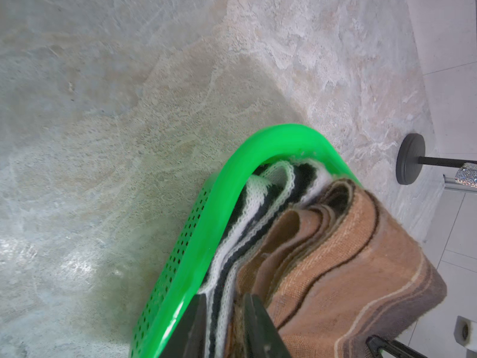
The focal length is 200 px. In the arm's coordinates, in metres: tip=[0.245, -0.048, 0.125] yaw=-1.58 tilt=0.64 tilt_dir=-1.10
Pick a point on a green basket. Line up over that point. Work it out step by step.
Green basket: pixel (285, 140)
Going straight down, the gripper lands at: (203, 266)
Offset right in the picture: about 0.067 m
Offset up in the picture: about 0.069 m
Picture right, in the arm's axes = (cos(yaw), sin(yaw)) = (cos(-1.58), sin(-1.58)) = (-0.009, -1.000)
Picture up, in the arm's axes = (-sin(yaw), cos(yaw)) = (1.000, -0.009)
Move = offset right * picture right + offset up * picture up = 0.067 * (-0.009, -1.000) + 0.069 * (1.000, -0.009) = (0.068, -0.068) m
Goal = tip + move = (0.245, -0.048) + (0.068, -0.068) = (0.313, -0.116) m
Length of the move = sqrt(0.068^2 + (-0.068)^2) = 0.096 m
Lined up before the move (within 0.02 m)? 0.096 >= 0.02, so no
